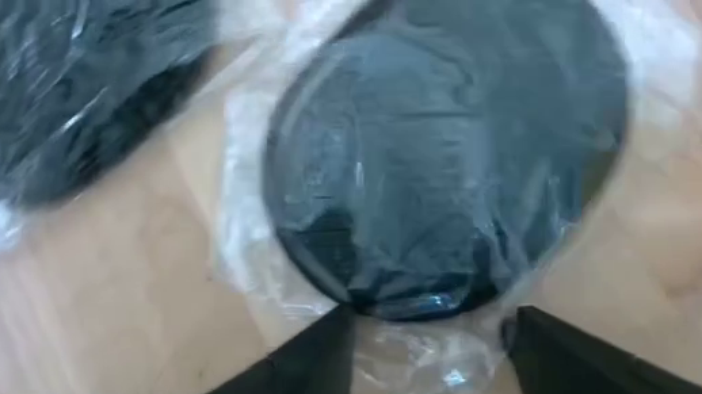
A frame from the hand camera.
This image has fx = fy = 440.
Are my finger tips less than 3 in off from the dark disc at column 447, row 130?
Yes

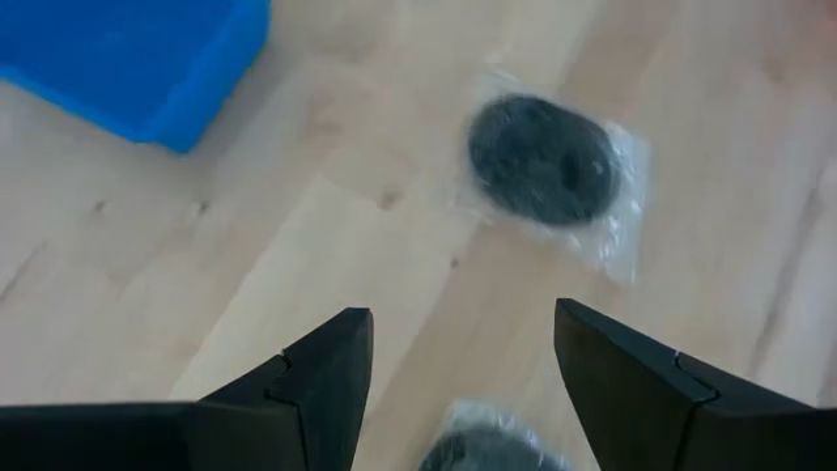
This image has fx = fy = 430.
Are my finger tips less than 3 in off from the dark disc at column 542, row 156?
No

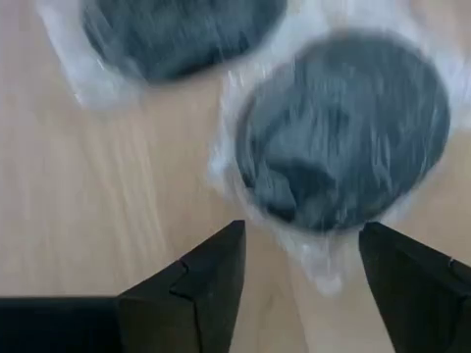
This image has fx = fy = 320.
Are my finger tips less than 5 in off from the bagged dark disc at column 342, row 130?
Yes

